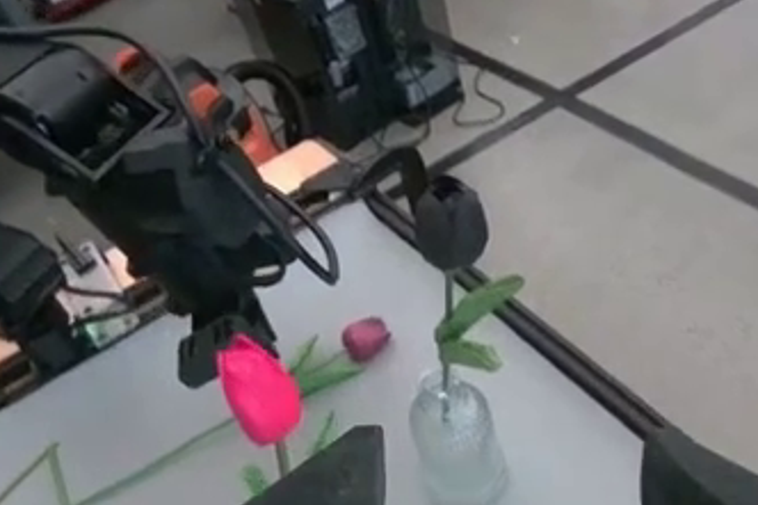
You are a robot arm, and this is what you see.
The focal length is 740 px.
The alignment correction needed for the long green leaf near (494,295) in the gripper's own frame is 0.5 in right and 2.6 in down.
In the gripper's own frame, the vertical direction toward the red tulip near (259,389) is down.
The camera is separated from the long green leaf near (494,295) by 15.4 in.
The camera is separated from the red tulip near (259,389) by 11.5 in.
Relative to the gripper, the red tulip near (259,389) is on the left.
